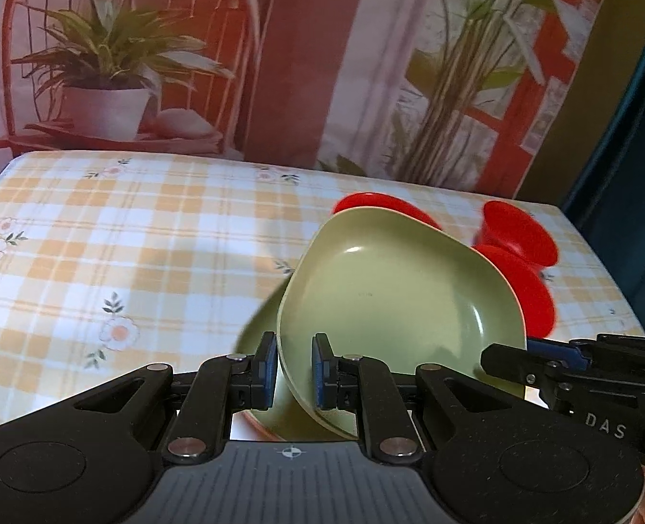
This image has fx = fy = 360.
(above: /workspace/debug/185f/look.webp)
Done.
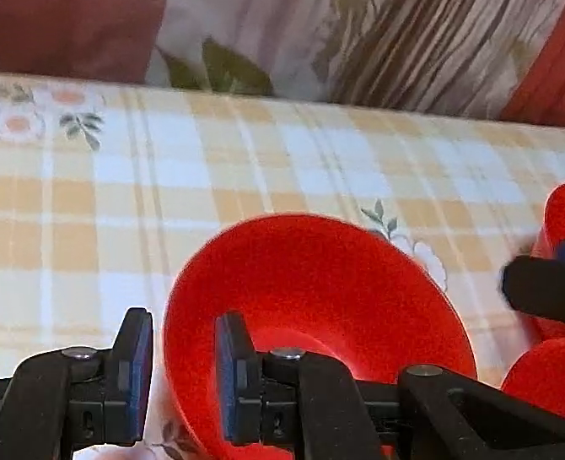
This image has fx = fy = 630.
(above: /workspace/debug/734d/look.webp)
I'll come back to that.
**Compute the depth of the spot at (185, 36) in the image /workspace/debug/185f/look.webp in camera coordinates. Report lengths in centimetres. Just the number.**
38.3

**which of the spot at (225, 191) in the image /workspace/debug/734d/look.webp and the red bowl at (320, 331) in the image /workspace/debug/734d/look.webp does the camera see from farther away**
spot at (225, 191) in the image /workspace/debug/734d/look.webp

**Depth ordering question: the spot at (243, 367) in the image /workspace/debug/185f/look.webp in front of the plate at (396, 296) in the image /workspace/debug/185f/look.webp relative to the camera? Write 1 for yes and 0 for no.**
1

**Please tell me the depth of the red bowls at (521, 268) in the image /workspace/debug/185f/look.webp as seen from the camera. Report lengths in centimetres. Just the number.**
35.1

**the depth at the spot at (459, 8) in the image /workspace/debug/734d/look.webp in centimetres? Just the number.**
43.1

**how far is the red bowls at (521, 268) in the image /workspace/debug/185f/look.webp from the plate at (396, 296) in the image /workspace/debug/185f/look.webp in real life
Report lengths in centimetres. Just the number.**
21.8

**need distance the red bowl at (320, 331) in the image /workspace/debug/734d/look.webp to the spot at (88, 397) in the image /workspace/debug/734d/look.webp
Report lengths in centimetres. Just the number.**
17.3

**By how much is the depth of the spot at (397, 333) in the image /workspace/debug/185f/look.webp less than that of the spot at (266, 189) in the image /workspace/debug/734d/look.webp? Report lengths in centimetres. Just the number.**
11.9

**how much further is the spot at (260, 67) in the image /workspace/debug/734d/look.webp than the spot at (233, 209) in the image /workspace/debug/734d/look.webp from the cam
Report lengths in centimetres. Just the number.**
14.0

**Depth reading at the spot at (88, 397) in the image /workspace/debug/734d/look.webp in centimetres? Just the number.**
9.8

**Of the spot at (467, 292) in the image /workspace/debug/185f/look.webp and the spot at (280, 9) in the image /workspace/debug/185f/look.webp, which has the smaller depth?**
spot at (467, 292) in the image /workspace/debug/185f/look.webp

